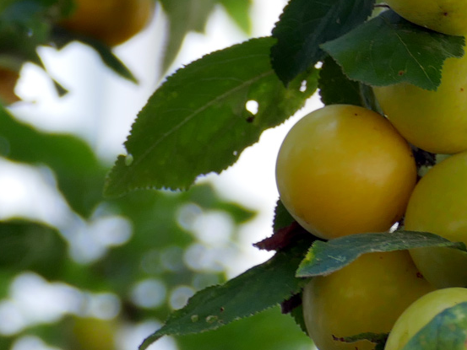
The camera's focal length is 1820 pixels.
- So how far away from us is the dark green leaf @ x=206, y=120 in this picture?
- About 42.3 cm.
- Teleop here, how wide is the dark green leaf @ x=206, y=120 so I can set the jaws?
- About 2.5 cm.
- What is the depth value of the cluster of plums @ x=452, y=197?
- About 36.4 cm.
